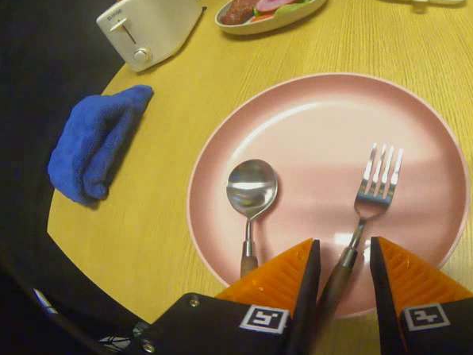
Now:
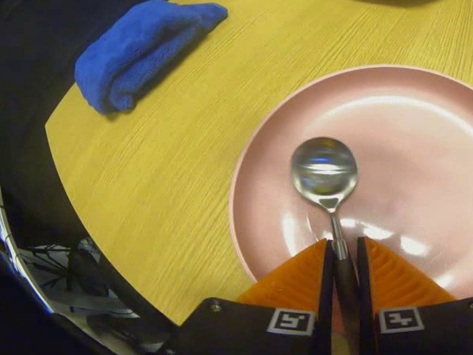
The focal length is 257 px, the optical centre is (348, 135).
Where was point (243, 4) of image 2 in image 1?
[162, 77]
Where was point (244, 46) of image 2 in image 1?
[173, 112]
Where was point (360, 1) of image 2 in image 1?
[256, 39]
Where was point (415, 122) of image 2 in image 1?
[318, 122]
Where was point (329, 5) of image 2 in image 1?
[231, 53]
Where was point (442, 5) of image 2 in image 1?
[327, 13]
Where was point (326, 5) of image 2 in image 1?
[229, 54]
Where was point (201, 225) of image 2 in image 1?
[189, 265]
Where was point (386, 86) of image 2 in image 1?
[284, 103]
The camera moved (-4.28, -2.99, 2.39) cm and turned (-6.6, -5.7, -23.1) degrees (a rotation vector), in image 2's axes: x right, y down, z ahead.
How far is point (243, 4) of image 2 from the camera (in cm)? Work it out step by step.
Match in image 1: (162, 77)
Lens distortion: too large to triangulate
Estimated depth ≈ 31.3 cm
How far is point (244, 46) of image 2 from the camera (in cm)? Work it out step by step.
Match in image 1: (173, 112)
Lens distortion: too large to triangulate
Estimated depth ≈ 25.6 cm
